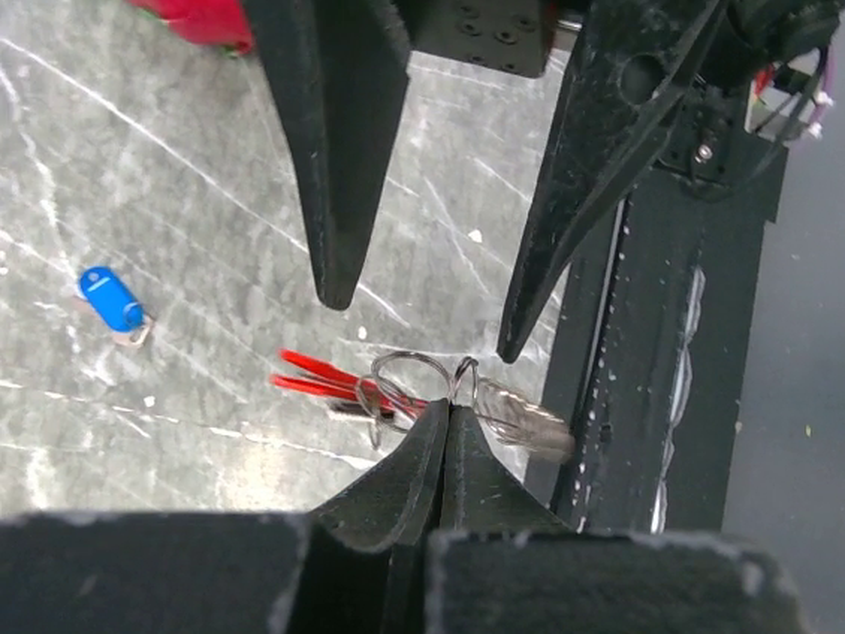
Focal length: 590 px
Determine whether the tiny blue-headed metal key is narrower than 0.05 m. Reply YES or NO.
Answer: YES
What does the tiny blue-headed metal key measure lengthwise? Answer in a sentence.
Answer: The estimated length of the tiny blue-headed metal key is 0.057 m.
